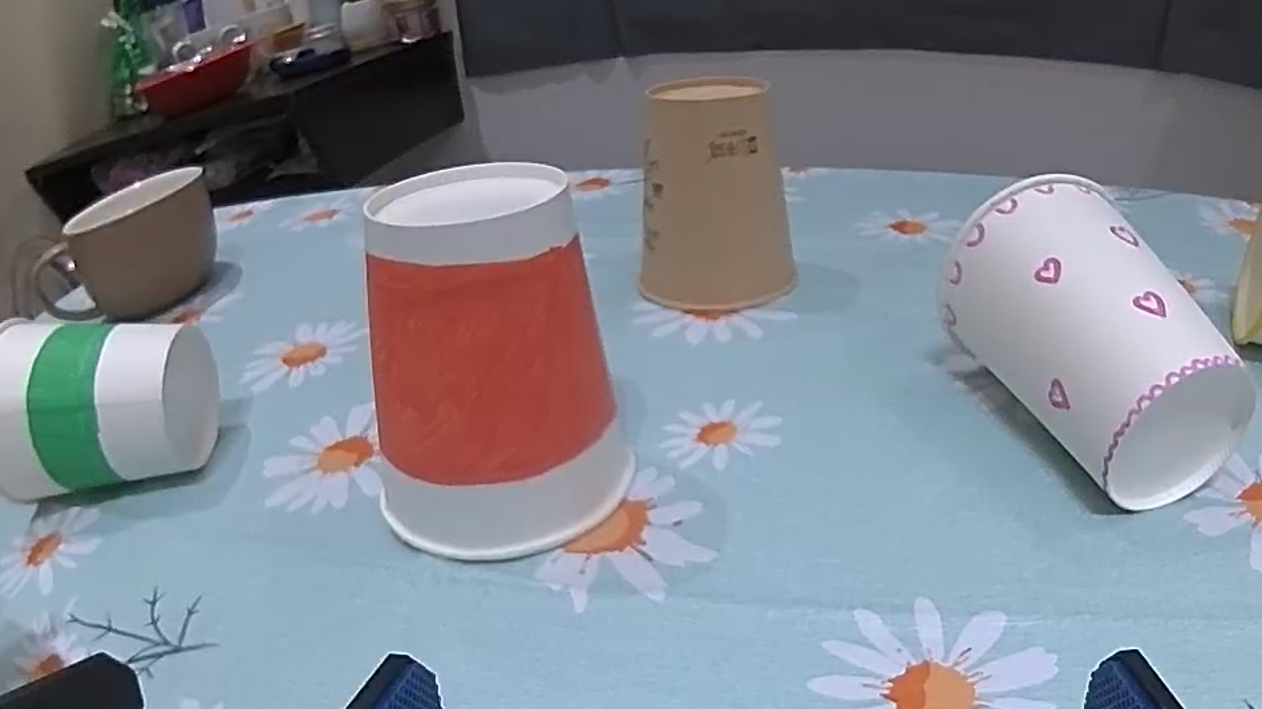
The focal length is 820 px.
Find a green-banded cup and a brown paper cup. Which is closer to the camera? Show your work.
Green-banded cup: at (89, 408), depth ≈ 21.3 cm
Brown paper cup: at (715, 197), depth ≈ 31.1 cm
Compare the depths: 21.3 < 31.1
Closer: green-banded cup
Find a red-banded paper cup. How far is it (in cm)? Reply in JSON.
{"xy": [488, 376], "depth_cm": 19.0}
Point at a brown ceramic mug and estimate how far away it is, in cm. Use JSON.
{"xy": [136, 243], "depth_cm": 35.6}
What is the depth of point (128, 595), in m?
0.199
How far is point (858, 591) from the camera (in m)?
0.201
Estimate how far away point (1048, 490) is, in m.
0.229
